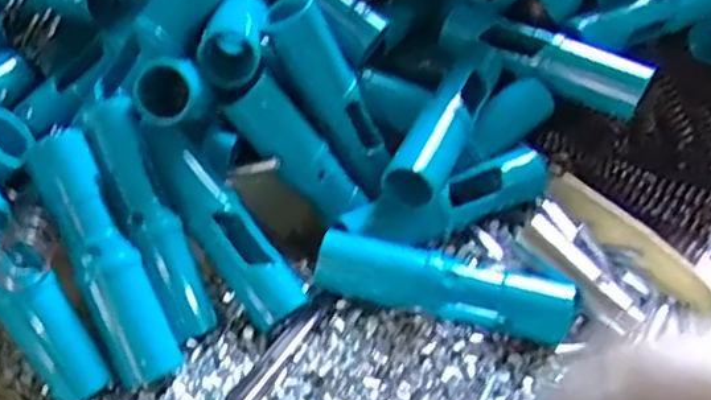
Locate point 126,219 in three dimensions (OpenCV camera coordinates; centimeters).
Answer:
(-10.9, 0.9, 35.3)

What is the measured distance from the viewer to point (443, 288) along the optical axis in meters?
0.366

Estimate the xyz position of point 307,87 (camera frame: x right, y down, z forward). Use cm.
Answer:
(-2.6, -5.8, 40.1)

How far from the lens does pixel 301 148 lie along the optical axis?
40.1 centimetres

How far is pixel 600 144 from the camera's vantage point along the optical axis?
1.598 feet

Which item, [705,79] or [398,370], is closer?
[398,370]

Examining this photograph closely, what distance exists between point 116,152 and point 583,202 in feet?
0.832

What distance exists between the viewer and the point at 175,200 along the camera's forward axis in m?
0.371

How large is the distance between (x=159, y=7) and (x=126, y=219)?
0.359ft

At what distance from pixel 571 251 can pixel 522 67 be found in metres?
0.129

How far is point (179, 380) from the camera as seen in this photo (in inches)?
13.57

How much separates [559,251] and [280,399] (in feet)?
0.526

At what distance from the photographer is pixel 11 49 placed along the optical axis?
15.58 inches

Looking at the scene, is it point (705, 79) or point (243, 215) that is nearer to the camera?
point (243, 215)

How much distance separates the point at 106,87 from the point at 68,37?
38 millimetres

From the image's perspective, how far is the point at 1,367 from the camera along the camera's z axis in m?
0.350

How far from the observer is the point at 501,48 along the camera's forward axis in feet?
1.561

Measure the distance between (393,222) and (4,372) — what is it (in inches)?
8.46

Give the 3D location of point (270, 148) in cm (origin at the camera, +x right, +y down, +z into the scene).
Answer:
(-4.4, -2.7, 39.4)

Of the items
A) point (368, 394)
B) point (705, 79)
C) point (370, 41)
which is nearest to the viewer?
point (368, 394)

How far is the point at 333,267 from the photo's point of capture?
0.374m

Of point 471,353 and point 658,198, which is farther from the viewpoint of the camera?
point 658,198

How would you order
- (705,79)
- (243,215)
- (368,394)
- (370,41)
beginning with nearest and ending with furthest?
(368,394)
(243,215)
(370,41)
(705,79)
